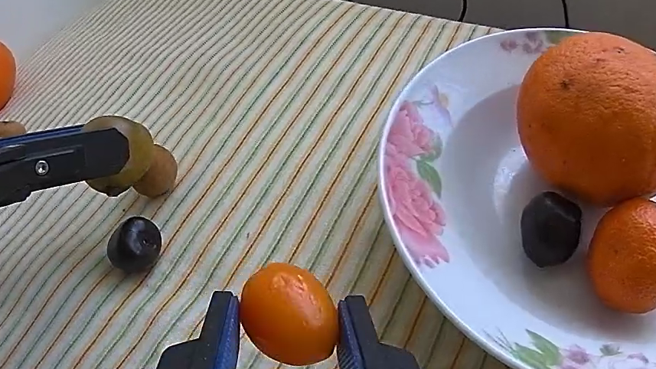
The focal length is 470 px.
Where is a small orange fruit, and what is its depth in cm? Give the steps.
Position in the image: (289, 318)
Edges: (288, 264), (288, 364)
Span in pixels = 364 - 264 = 100 px
Real span ≈ 2.5 cm
Depth = focal length · real span / span in pixels = 470 · 2.5 / 100 = 11.8 cm
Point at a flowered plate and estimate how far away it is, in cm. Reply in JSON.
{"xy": [455, 177], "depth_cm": 17.4}
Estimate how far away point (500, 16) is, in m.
0.400
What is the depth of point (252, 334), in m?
0.115
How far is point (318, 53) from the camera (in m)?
0.270
